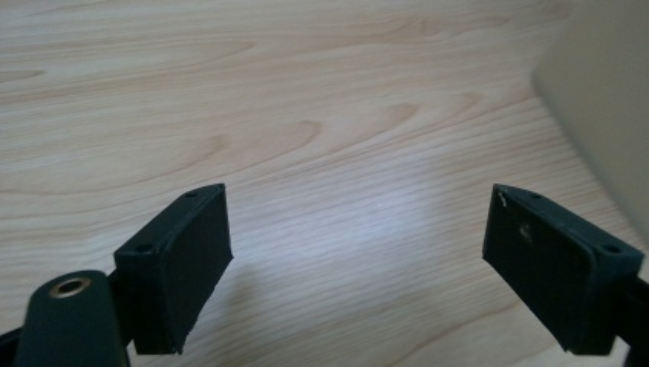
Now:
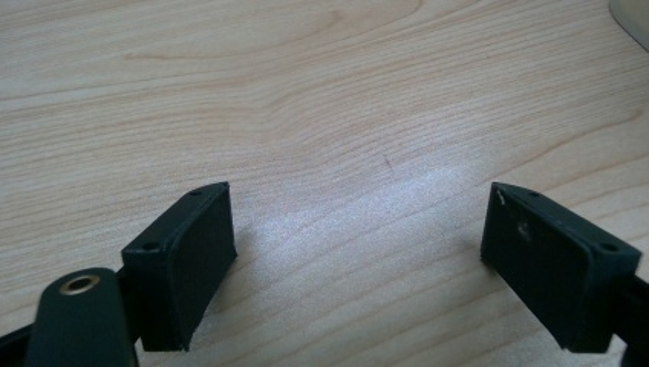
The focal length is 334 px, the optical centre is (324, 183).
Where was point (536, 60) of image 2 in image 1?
[427, 217]
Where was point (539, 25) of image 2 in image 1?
[439, 169]
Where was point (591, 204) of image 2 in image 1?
out of view
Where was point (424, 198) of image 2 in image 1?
out of view
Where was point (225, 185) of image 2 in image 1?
on the gripper
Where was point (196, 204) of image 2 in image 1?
on the gripper
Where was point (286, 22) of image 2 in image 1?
[160, 147]
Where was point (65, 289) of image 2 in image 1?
on the gripper
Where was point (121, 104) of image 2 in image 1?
out of view
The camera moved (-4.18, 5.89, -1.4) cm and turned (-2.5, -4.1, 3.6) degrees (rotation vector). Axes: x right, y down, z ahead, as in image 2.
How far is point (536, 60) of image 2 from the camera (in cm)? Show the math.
Match in image 1: (427, 217)
Lens distortion: small
Without the rotation = (427, 217) rotated by (2.5, 4.1, -3.6) degrees = (455, 196)
Parallax in y = 196 - 60 = 136 px
Pixels from centre = 196 - 183 = 13 px
Depth = (focal length × move down - pixels from centre × move ahead) / parallax = (334 × 5.89 - 13 × (-1.4)) / 136 = (1967.26 - (-18.2)) / 136 = 1985.46 / 136 = 14.6 cm
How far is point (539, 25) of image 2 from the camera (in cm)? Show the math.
Match in image 1: (439, 169)
Lens distortion: small
Without the rotation = (439, 169) rotated by (2.5, 4.1, -3.6) degrees = (465, 146)
Parallax in y = 146 - 25 = 121 px
Pixels from centre = 146 - 183 = -37 px
Depth = (focal length × move down - pixels from centre × move ahead) / parallax = (334 × 5.89 - (-37) × (-1.4)) / 121 = (1967.26 - 51.8) / 121 = 1915.46 / 121 = 15.8 cm
